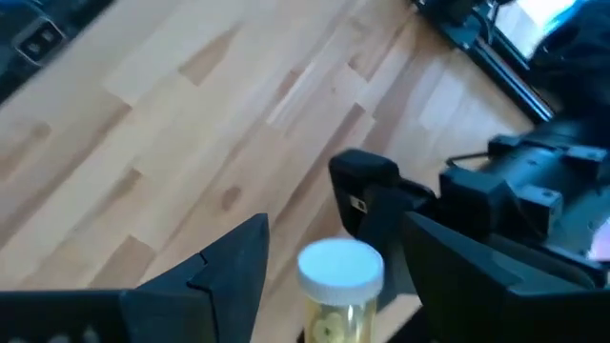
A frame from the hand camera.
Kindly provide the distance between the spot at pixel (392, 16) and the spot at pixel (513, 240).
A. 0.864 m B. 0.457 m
B

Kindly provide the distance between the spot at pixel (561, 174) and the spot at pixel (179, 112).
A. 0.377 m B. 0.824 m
A

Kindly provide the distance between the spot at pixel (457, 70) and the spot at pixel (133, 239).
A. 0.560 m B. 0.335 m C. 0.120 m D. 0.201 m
A

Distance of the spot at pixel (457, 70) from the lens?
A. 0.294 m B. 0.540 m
B

